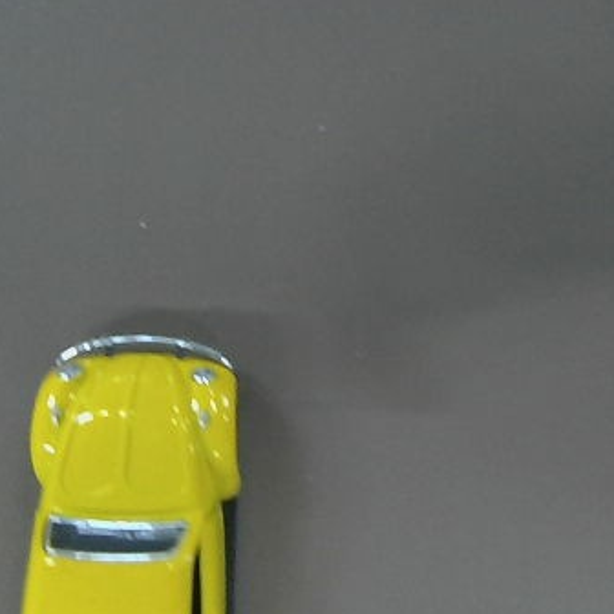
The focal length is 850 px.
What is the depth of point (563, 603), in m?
0.202
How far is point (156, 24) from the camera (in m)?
0.234
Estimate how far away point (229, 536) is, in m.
0.209
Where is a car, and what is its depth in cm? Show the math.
Position in the image: (134, 417)
Opposite edges: (39, 483), (238, 494)
Size in pixels = sqrt((238 - 39)**2 + (494 - 483)**2) = 199 px
True size ~ 4.5 cm
Depth = focal length * true size / size in pixels = 850 * 4.5 / 199 = 19.2 cm
